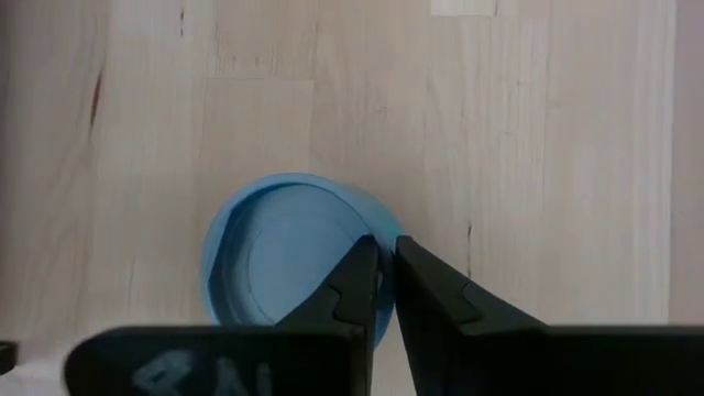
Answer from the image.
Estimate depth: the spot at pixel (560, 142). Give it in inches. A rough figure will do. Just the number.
5
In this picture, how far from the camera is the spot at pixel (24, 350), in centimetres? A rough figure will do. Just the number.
16
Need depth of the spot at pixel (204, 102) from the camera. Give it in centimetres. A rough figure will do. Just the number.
15
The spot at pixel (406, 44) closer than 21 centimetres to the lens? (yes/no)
Yes.
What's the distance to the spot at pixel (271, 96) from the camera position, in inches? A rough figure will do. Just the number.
6
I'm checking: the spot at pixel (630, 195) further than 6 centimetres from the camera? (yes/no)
Yes.
